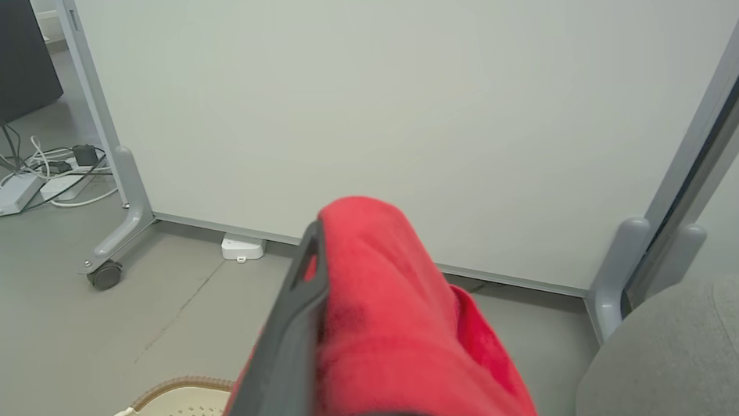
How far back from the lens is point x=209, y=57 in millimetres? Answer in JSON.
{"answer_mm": 603}

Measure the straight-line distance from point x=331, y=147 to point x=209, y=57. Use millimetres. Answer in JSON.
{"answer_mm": 247}

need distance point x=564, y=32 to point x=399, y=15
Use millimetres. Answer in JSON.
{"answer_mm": 207}

